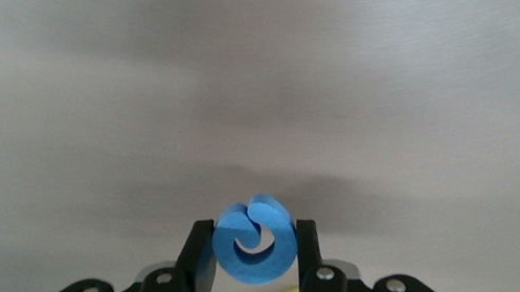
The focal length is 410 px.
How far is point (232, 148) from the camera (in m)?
0.185
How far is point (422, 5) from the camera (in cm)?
17.1
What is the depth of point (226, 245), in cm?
14.3
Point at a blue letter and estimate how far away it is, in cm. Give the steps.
Location: (254, 245)
Opposite edges: (215, 258), (293, 225)
Span in pixels = √((293 − 215)² + (258 − 225)²) = 85 px
True span ≈ 3.1 cm
Distance = focal length × true span / span in pixels = 410 × 3.1 / 85 = 15.0 cm
